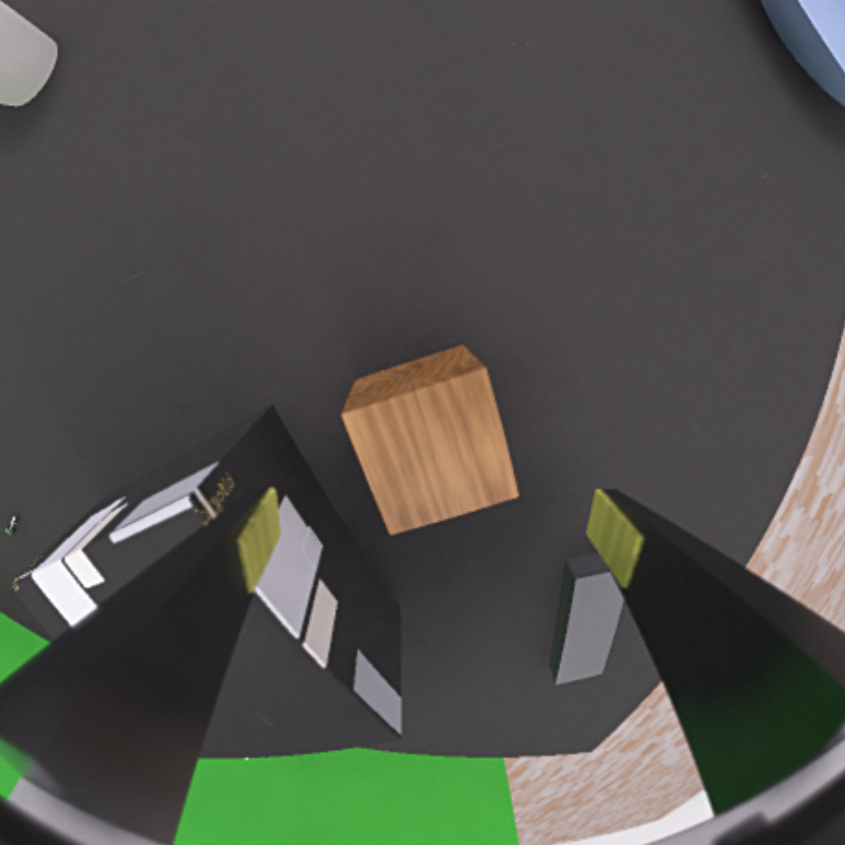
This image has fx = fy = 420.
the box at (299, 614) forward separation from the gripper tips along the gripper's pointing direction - 0.009 metres
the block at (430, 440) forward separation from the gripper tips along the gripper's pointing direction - 0.038 metres
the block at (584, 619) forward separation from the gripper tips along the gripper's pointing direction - 0.074 metres
